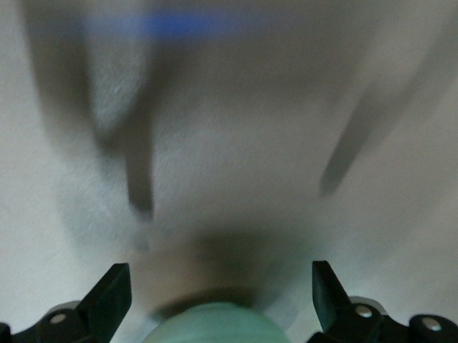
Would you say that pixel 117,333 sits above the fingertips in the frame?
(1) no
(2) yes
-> (1)
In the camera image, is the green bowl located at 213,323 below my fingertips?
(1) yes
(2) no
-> (1)
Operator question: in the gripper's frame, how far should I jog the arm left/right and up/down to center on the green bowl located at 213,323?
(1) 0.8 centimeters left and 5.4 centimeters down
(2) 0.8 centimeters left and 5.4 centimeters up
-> (1)
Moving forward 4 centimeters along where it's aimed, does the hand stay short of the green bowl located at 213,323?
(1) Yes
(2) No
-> (2)
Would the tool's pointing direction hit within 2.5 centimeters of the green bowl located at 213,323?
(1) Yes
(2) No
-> (2)
